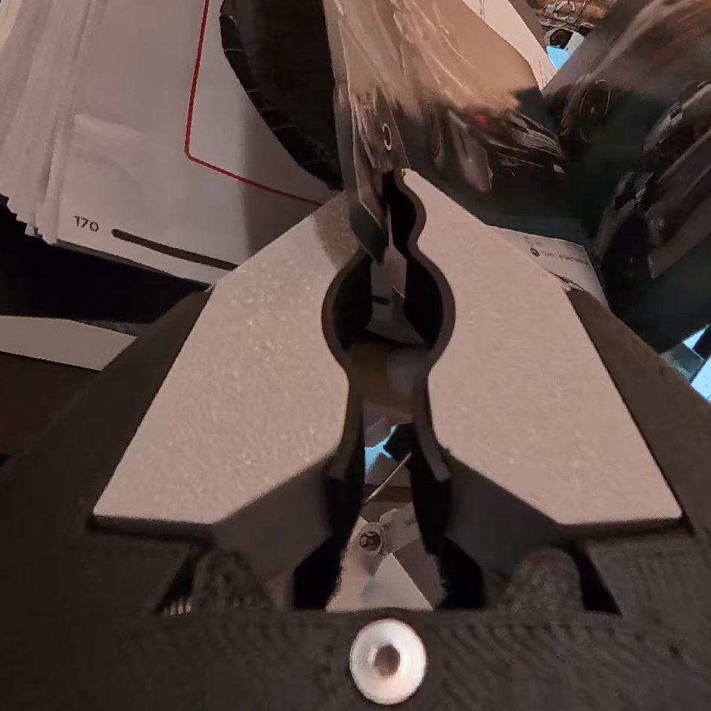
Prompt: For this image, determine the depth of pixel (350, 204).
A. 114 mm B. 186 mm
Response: A

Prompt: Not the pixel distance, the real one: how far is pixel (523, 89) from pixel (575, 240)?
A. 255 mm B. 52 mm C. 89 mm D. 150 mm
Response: C

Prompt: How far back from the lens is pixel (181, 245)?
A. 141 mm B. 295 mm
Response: A

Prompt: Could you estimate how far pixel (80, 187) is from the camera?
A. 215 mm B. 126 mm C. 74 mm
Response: B

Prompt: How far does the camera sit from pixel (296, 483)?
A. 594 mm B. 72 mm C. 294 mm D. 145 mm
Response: B

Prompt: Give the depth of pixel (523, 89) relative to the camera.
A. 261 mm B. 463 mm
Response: A

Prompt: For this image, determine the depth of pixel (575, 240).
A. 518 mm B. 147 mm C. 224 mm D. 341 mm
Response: C

